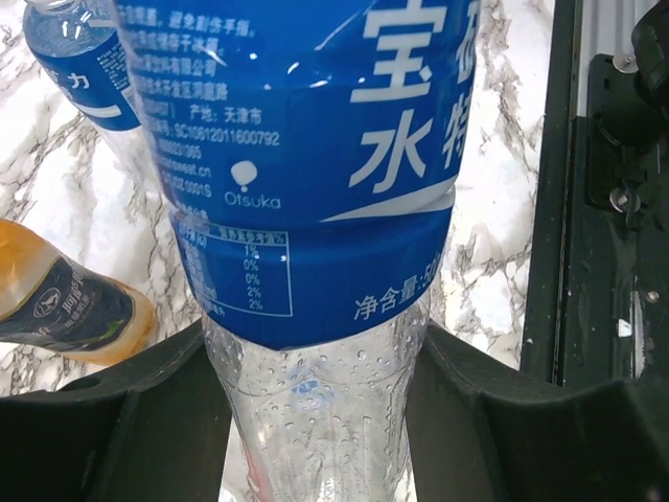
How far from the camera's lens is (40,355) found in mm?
343

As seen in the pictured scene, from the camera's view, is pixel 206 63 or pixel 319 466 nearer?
pixel 206 63

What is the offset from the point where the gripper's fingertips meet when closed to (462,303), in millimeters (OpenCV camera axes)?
(120, 25, 221)

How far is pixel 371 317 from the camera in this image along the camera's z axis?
0.070 meters

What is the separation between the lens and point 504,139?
43.2 cm

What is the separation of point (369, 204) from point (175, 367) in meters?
0.057

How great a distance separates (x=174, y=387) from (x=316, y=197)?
0.055 m

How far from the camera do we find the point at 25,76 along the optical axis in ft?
1.447

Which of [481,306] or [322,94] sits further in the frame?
[481,306]

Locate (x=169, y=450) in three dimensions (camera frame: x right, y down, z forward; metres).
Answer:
(-0.034, 0.039, 0.082)

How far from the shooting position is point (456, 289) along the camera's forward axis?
37.5 cm

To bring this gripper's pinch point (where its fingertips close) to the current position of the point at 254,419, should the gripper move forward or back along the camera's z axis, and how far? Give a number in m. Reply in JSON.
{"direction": "back", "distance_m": 0.054}

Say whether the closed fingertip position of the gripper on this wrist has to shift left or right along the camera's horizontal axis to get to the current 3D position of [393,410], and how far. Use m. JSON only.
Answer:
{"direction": "right", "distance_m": 0.020}

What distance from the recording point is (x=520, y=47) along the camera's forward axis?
47.7 centimetres

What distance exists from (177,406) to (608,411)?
78 millimetres

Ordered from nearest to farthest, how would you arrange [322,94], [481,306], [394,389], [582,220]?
[322,94] → [394,389] → [481,306] → [582,220]

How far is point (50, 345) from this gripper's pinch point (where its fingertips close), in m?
0.210

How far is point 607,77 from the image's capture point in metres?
0.457

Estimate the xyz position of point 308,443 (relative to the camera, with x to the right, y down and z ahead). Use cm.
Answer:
(-0.7, 4.6, 9.9)

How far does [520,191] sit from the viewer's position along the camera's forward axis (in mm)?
411

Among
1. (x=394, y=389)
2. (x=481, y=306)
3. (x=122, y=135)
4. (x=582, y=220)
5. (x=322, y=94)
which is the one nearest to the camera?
(x=322, y=94)

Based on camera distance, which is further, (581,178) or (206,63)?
(581,178)

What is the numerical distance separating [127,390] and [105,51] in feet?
0.865

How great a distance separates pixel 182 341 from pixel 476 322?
312 millimetres

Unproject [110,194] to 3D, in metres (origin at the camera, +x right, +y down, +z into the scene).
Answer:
(-0.222, -0.060, 0.396)

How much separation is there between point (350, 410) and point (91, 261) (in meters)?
0.365

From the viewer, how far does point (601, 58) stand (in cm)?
46.6
